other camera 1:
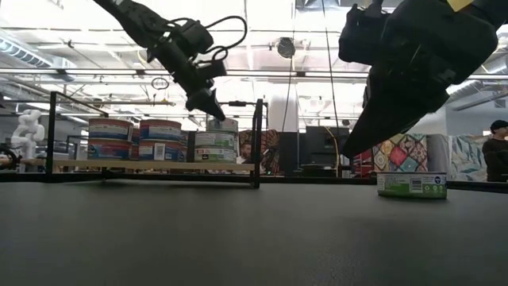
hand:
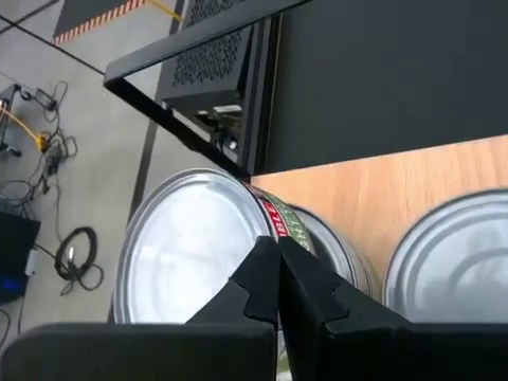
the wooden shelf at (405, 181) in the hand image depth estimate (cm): 20.6
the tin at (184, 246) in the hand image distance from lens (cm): 13.4
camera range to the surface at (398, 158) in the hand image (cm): 21.2
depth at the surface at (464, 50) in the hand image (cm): 25.9
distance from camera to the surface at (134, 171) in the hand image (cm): 175.8
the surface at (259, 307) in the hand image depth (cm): 6.2
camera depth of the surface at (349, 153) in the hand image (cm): 27.8
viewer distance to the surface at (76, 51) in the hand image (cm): 250.0
